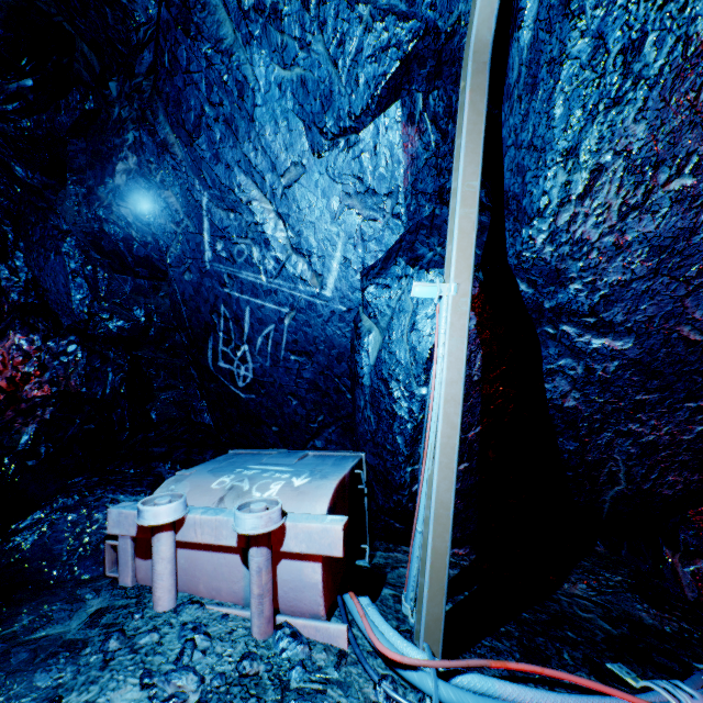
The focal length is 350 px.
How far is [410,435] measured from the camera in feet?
8.66

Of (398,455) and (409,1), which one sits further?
(398,455)

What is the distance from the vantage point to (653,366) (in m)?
2.01

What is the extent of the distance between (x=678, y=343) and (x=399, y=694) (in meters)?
2.21

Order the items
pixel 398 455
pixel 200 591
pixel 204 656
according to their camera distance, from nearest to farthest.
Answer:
pixel 204 656
pixel 200 591
pixel 398 455

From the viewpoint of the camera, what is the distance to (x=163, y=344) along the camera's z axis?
4.84 meters

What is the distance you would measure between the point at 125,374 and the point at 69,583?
3176 millimetres

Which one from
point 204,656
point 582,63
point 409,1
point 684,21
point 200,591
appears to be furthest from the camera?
point 200,591

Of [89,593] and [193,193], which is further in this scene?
[193,193]

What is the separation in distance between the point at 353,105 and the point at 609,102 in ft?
4.89

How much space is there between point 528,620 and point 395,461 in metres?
1.27

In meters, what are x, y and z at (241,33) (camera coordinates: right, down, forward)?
(-0.74, -2.12, 2.35)

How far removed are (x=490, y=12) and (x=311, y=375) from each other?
9.33ft

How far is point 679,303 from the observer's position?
5.78ft

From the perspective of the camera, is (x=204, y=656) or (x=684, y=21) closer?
(x=684, y=21)

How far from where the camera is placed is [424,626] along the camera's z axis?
179 centimetres

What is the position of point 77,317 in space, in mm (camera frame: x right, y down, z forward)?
(-3996, -488, 5125)

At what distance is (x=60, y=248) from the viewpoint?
4.96m

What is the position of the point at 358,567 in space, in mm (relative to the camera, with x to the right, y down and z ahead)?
(52, 1584, 2580)

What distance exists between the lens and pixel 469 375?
8.41 feet

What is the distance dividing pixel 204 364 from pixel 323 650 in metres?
2.87

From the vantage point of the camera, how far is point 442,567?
179 centimetres

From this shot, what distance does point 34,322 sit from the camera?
17.6 ft
